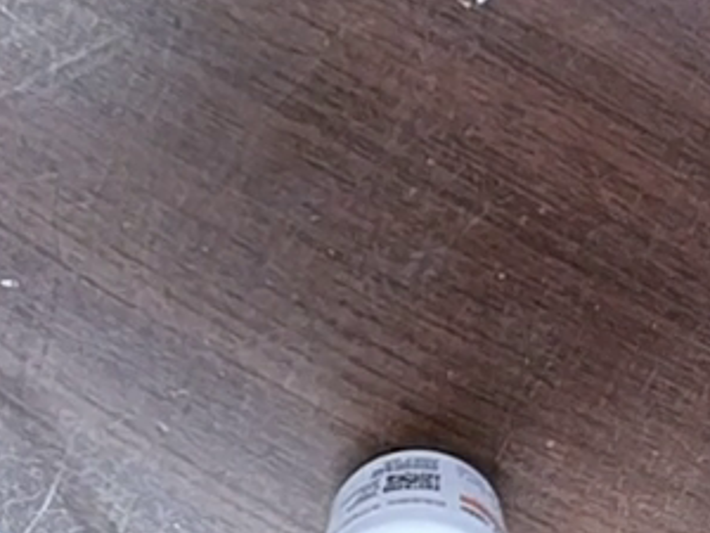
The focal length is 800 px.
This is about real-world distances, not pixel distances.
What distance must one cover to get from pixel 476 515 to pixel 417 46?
0.087 metres

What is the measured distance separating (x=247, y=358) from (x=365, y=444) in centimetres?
2.9

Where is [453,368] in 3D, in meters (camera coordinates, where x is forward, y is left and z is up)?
(0.156, -0.019, -0.020)

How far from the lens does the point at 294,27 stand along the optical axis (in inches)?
5.97

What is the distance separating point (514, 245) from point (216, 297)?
5.9cm

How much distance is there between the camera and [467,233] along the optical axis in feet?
0.504

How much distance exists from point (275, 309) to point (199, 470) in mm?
37

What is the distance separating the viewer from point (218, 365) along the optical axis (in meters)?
0.157

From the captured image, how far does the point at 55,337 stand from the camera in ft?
0.516

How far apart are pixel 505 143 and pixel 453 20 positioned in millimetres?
26

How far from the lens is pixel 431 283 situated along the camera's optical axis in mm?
155

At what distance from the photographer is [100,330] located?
157 millimetres

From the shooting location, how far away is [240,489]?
158 mm

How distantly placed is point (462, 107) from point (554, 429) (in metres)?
0.067

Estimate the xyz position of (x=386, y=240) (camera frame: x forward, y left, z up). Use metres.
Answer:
(0.154, -0.006, 0.005)

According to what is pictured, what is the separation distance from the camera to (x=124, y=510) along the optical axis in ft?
0.523

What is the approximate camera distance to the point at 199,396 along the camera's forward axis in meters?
0.157

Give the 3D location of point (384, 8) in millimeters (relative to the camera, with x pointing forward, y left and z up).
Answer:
(151, -6, 50)
